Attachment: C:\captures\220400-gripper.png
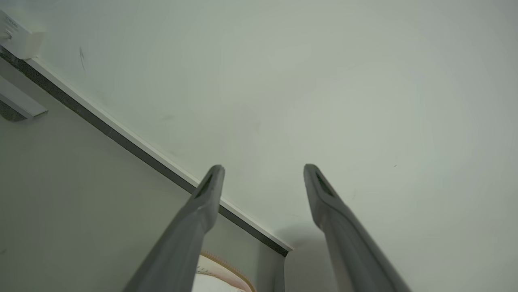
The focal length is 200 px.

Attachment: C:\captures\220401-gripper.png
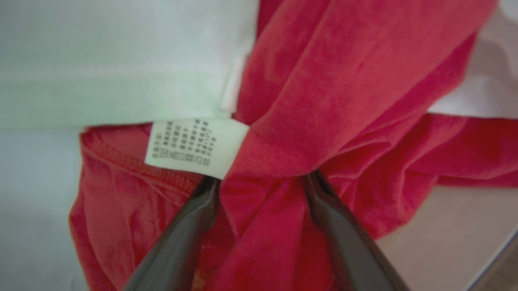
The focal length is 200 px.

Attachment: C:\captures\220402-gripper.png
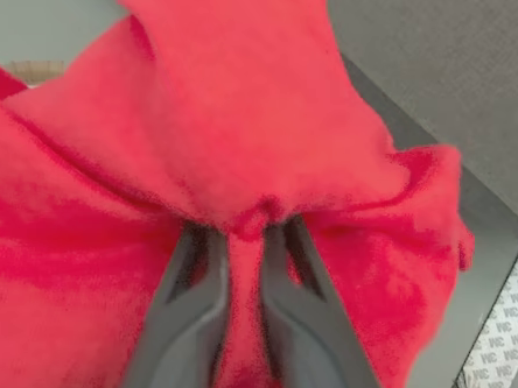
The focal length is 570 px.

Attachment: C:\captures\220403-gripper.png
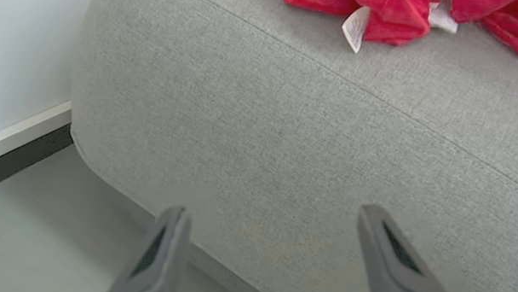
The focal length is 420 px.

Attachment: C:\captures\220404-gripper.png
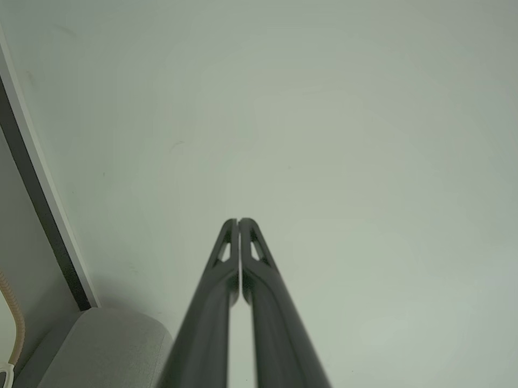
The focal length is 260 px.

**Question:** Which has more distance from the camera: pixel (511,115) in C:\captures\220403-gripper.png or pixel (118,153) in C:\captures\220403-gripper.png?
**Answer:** Pixel (118,153) in C:\captures\220403-gripper.png

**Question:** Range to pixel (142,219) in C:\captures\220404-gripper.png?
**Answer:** 62.8 cm

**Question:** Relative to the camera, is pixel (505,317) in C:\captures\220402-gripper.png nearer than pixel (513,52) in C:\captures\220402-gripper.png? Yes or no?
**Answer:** No

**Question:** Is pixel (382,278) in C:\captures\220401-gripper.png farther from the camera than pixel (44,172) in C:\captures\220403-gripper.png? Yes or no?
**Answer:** No

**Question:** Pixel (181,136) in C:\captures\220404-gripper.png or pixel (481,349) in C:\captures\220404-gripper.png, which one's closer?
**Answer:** Pixel (181,136) in C:\captures\220404-gripper.png

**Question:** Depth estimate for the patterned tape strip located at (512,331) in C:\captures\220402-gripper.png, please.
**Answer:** 48.8 cm

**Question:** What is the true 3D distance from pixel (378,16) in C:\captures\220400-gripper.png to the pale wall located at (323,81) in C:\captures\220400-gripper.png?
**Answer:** 17.8 cm

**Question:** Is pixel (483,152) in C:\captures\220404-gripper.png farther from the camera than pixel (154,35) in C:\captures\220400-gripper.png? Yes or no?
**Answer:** Yes

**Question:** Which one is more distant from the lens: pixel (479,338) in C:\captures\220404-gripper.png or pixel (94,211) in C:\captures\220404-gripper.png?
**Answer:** Pixel (479,338) in C:\captures\220404-gripper.png

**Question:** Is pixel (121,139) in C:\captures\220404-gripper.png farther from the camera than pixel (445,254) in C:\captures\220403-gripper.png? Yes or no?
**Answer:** Yes

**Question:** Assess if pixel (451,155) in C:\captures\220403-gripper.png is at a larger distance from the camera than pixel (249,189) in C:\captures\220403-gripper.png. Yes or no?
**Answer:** No

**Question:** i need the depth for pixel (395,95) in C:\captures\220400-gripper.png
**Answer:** 51.9 cm

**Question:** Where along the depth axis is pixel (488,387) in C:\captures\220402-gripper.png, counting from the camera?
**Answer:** 46.2 cm

